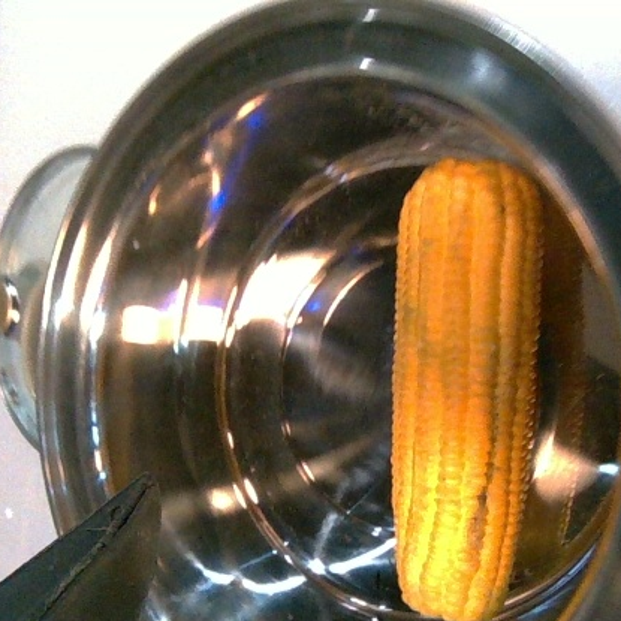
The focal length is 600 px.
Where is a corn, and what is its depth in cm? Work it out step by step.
Position in the image: (470, 217)
Opposite edges: (393, 389), (534, 394)
Span in pixels = √((534 − 393)² + (394 − 389)²) = 141 px
True span ≈ 4.8 cm
Depth = focal length × true span ÷ span in pixels = 600 × 4.8 ÷ 141 = 20.4 cm
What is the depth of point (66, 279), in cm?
23.5
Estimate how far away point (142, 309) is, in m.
0.26
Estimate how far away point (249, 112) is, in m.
0.20
